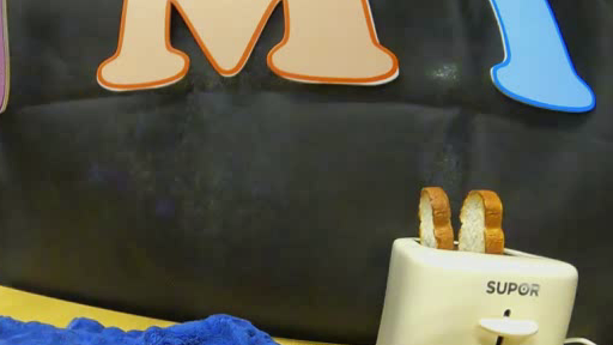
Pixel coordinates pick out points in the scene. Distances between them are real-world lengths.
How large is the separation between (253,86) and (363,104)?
0.131 m

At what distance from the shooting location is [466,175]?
429mm

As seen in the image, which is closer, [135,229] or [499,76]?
[499,76]

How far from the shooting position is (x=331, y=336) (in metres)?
0.456

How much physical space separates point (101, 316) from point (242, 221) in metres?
0.270

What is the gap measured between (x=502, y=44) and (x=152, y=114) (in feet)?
1.535

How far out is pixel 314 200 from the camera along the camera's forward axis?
17.50 inches

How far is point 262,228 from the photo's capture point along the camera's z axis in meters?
0.451

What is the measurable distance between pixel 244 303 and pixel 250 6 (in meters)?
0.439

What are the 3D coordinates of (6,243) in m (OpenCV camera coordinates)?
(-0.500, 0.115, 0.484)

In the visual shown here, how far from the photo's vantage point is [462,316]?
8.00 inches

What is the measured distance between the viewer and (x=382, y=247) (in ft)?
1.444

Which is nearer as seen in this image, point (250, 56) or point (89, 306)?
point (250, 56)

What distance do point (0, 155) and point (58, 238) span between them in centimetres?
19.9

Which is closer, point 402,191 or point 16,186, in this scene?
point 402,191

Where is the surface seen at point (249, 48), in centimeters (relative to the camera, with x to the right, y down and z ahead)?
(-6.1, -17.5, 44.4)

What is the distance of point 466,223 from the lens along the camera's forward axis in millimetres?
357

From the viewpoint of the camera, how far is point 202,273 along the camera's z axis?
1.520ft

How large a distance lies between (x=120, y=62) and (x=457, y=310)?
49.0 centimetres

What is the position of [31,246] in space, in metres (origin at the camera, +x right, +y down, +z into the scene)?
(-0.435, 0.117, 0.481)

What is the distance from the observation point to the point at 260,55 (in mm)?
446
